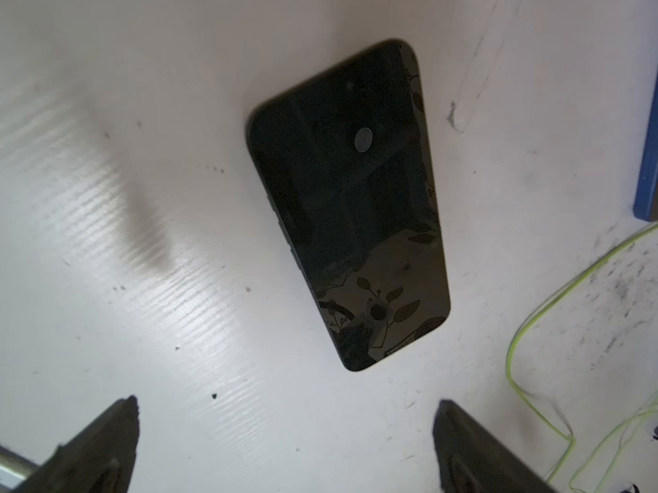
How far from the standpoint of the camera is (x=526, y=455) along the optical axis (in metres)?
0.33

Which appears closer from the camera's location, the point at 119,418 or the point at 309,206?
the point at 119,418

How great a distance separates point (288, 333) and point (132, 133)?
112 millimetres

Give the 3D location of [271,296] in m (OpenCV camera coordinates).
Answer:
(-0.029, 0.023, 0.146)

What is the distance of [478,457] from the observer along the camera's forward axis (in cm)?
7.9

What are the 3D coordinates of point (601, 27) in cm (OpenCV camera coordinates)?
(12.5, -9.6, 16.0)

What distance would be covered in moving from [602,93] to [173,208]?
218 millimetres

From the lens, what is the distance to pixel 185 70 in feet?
0.32

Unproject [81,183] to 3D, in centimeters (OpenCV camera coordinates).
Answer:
(-8.9, -2.1, 9.7)

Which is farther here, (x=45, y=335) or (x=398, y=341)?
(x=398, y=341)

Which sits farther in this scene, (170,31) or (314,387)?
(314,387)

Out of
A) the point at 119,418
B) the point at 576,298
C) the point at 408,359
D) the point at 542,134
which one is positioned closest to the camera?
the point at 119,418

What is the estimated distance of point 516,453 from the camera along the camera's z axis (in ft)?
1.06

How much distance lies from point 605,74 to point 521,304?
129 millimetres

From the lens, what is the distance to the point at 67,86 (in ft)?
0.28

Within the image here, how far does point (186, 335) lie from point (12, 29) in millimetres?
119

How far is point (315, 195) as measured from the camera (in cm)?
12.7

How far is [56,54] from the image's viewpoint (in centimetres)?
8.2

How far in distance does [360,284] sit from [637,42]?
0.580 ft

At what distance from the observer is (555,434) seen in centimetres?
33.8

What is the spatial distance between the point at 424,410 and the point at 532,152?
0.17 meters

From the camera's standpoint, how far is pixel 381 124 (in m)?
0.13

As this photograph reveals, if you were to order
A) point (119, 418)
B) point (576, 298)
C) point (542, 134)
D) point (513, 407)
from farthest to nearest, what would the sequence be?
1. point (513, 407)
2. point (576, 298)
3. point (542, 134)
4. point (119, 418)
